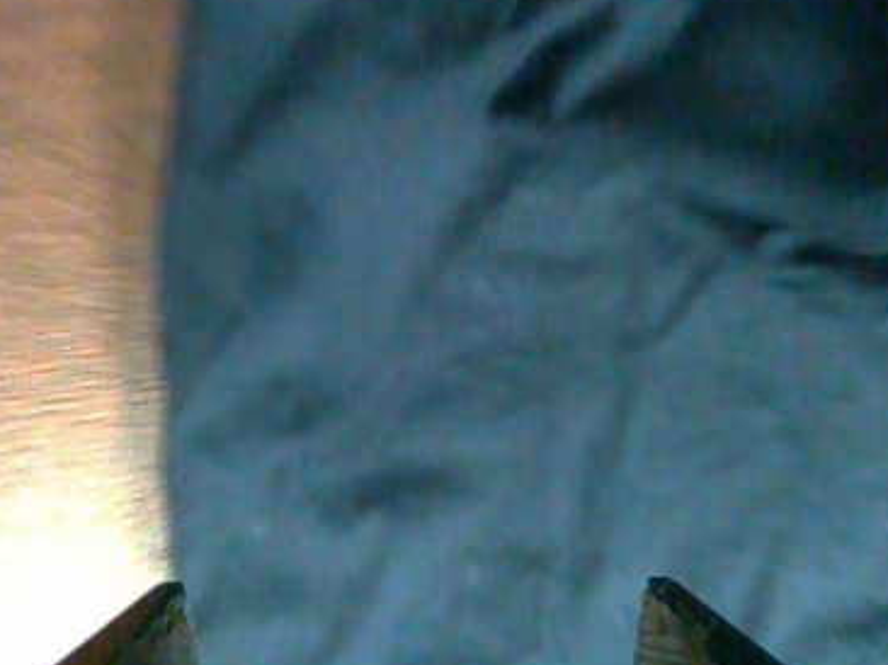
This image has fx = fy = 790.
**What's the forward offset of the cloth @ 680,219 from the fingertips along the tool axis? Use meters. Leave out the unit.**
0.071

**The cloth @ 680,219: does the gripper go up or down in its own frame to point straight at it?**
up

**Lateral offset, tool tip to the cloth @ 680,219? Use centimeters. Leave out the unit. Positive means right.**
+4.9

